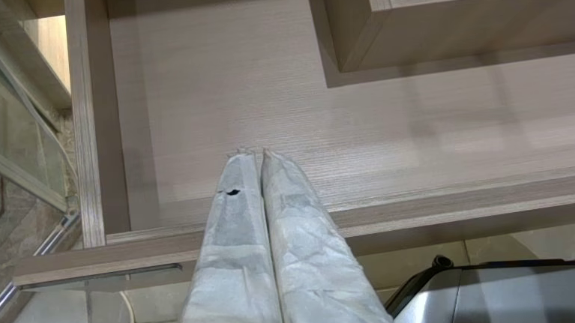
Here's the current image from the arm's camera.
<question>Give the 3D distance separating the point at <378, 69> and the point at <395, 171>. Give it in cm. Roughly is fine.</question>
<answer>11 centimetres.</answer>
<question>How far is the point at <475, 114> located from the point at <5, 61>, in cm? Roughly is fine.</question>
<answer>51 centimetres.</answer>
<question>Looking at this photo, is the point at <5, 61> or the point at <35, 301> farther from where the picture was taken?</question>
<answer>The point at <35, 301>.</answer>
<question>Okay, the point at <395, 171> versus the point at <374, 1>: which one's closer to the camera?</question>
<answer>The point at <374, 1>.</answer>
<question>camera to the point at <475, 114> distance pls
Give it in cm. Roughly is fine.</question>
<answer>54 centimetres.</answer>
